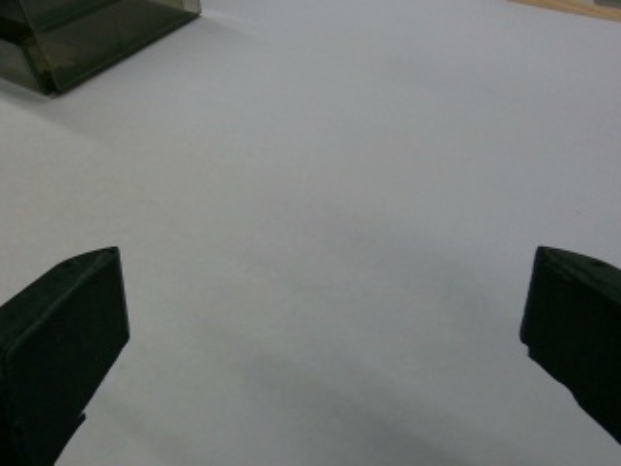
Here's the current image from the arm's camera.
- camera-nearest of the spot at (x=303, y=346) and the spot at (x=257, y=61): spot at (x=303, y=346)
- further back: the spot at (x=352, y=437) or the spot at (x=183, y=84): spot at (x=183, y=84)
- depth at the spot at (x=555, y=391) (centimetres): 13.7
